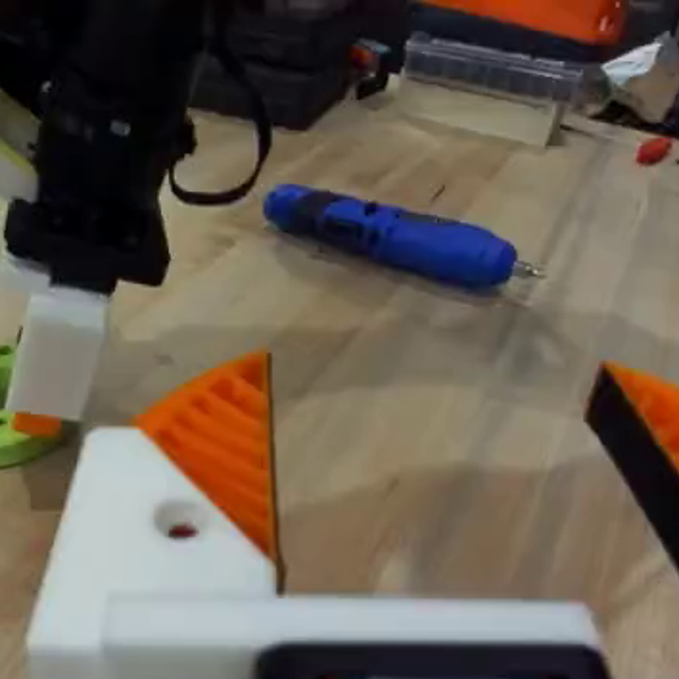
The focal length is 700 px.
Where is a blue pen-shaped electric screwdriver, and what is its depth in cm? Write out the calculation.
Position in the image: (440, 248)
Endpoints: (265, 208), (542, 273)
Size in the image = √((542 - 265)² + (273 - 208)²) = 285 px
Actual size ≈ 23.3 cm
Depth = focal length × actual size / size in the image = 700 × 23.3 / 285 = 57.2 cm
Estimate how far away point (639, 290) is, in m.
0.560
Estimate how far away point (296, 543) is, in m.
0.345
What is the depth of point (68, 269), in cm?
28.9
